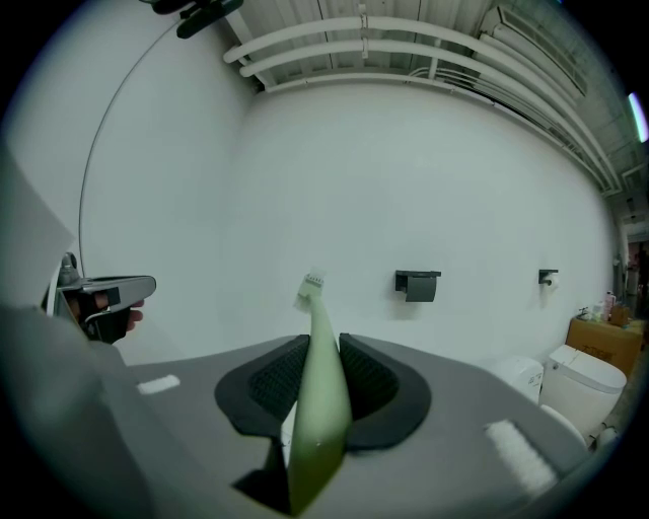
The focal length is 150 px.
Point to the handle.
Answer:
(319, 406)

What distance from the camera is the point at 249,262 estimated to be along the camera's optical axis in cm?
82.5

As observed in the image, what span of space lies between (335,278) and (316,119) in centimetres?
104.3

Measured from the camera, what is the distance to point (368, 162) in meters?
0.738

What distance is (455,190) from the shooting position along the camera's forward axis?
2.113 feet

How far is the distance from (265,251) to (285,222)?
19.6 cm

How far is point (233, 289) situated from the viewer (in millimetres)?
838

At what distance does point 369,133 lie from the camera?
747mm

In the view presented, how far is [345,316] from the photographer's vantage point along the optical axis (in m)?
0.714

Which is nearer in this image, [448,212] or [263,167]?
[448,212]

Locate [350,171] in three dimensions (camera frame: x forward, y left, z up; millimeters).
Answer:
(752, -141, 472)

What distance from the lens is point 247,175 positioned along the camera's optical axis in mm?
869

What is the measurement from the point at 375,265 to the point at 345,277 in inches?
6.15

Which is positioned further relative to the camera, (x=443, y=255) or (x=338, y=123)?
(x=338, y=123)

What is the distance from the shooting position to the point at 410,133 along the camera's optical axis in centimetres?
70.4

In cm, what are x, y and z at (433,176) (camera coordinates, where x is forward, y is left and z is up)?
(67.1, -59.7, 45.0)

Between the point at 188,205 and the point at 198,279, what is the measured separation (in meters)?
0.413
